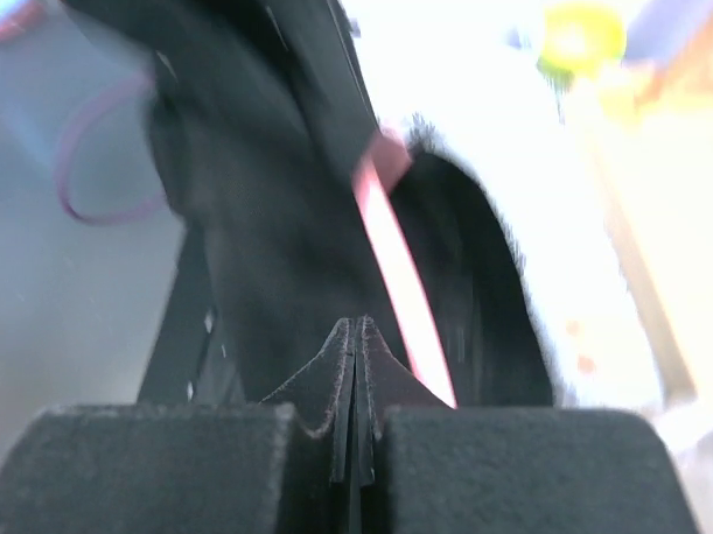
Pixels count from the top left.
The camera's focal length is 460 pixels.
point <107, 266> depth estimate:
55cm
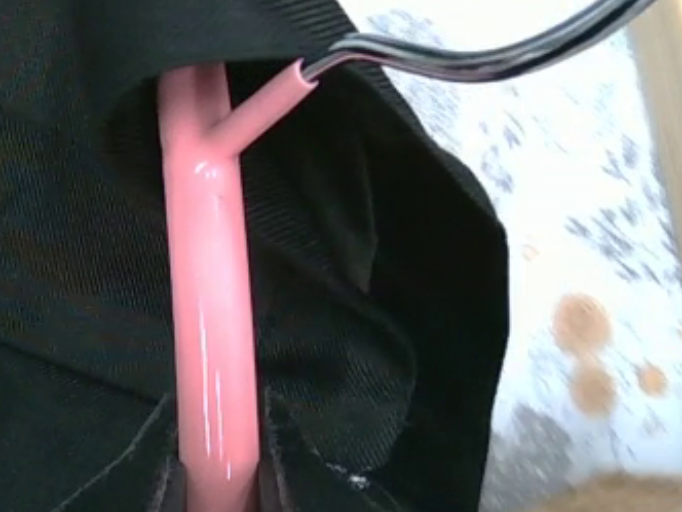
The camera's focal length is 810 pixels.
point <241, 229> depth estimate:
12cm
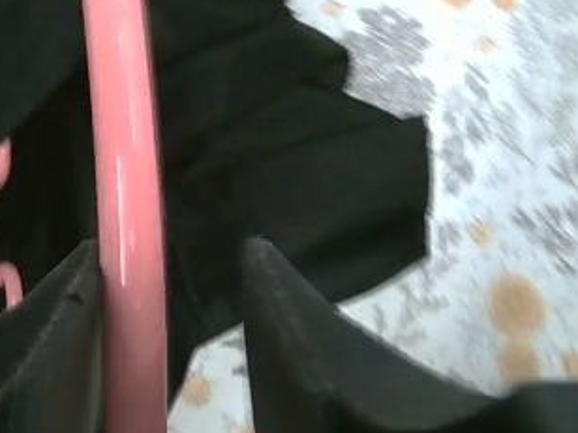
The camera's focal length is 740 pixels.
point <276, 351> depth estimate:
11cm
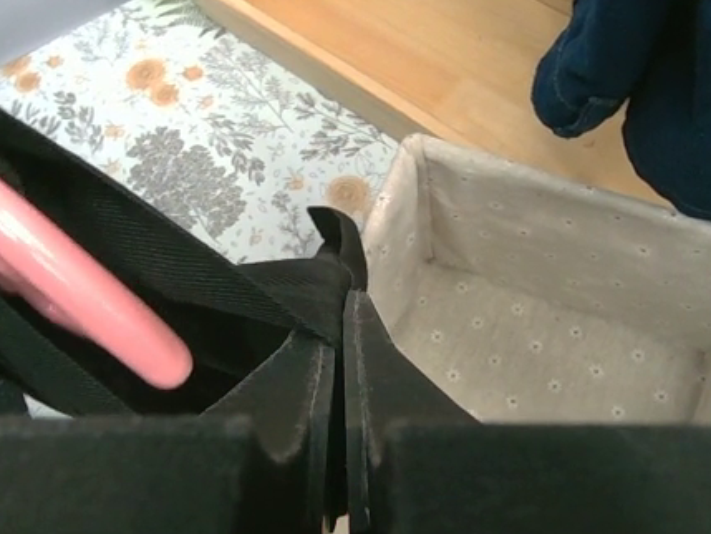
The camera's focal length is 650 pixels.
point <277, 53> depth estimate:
66cm
